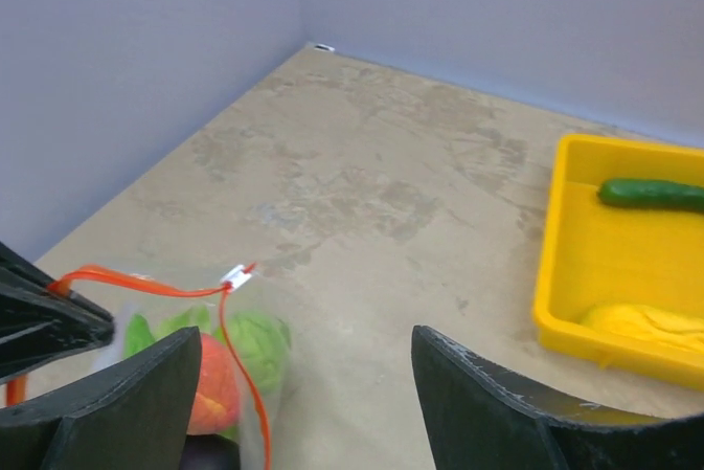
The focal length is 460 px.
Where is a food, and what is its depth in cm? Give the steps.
Pixel: (693, 334)
Opposite edges: (663, 344), (671, 312)
Size in pixels = sqrt((671 - 663)^2 + (344 - 312)^2) = 33 px
Real size: about 2.7 cm
Depth = focal length * real size / size in pixels = 460 * 2.7 / 33 = 37.6 cm
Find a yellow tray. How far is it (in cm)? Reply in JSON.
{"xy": [662, 260], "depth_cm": 44.4}
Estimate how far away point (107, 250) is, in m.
0.577
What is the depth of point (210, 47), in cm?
70.0
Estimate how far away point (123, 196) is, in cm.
64.2
